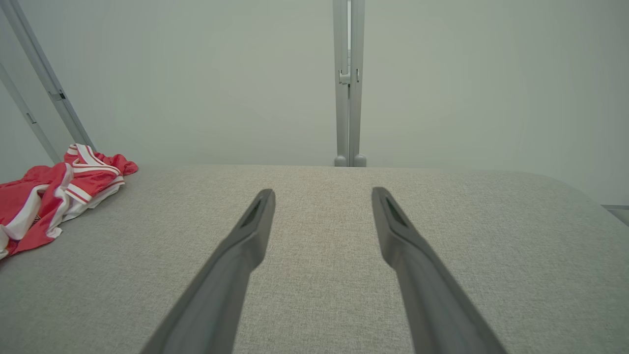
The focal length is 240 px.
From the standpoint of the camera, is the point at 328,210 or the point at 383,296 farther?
the point at 328,210

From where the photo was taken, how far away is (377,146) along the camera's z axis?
0.723 meters

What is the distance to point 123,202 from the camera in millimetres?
392

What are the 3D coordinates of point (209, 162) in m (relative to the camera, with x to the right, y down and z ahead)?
(-0.361, -0.042, 0.835)

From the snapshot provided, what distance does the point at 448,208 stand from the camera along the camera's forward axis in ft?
1.086

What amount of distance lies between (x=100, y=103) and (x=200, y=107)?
1.203 ft

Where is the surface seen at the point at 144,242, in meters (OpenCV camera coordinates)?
(-0.217, 0.086, 0.305)

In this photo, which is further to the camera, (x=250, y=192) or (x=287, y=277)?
(x=250, y=192)

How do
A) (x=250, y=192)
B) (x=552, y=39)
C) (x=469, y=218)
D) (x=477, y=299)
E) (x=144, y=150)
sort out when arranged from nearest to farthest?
(x=477, y=299) < (x=469, y=218) < (x=250, y=192) < (x=552, y=39) < (x=144, y=150)

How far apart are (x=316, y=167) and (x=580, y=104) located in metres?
0.697

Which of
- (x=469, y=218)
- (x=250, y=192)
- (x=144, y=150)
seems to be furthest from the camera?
(x=144, y=150)

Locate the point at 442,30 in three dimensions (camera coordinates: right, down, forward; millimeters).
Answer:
(302, -340, 560)

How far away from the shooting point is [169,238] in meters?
0.309

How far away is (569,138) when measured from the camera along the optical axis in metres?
0.622

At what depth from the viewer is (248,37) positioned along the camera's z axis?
0.626 m

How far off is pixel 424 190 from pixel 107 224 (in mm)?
474

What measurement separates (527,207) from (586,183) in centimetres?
61.5

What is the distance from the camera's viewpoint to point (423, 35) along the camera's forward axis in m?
0.570

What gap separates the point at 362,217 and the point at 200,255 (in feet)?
0.667

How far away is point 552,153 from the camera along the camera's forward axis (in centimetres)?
64.8

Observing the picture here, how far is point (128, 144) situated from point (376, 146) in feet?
2.794

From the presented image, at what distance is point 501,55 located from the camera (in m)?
0.561

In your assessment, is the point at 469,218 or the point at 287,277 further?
the point at 469,218
